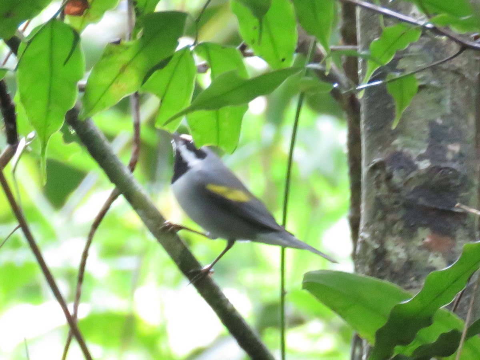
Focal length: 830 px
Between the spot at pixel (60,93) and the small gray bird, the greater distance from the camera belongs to the small gray bird.
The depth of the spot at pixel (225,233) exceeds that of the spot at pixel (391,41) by one hundred ninety millimetres.
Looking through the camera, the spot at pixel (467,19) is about two hundred fifty-two millimetres away.
